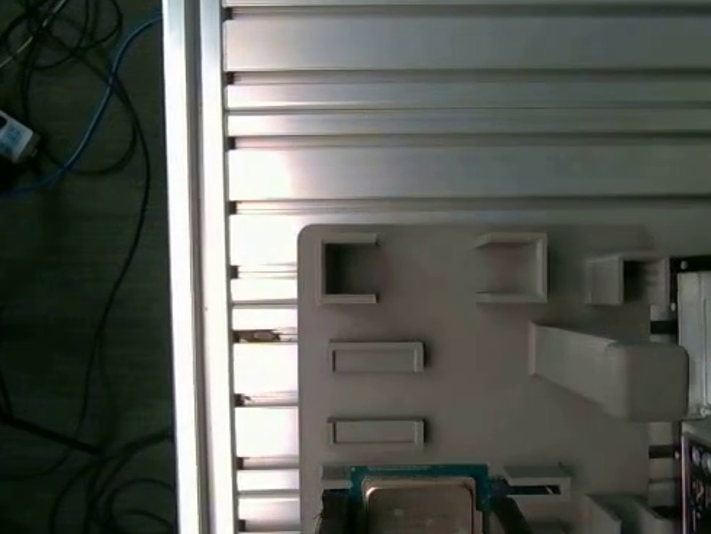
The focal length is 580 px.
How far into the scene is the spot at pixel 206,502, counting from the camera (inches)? About 14 inches
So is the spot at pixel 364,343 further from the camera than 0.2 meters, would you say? Yep
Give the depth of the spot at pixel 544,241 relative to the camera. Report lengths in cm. About 31 centimeters
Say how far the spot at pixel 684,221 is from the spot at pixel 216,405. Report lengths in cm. About 32 centimeters
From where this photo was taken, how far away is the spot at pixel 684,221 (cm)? About 35 centimeters
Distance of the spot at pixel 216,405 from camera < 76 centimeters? Yep
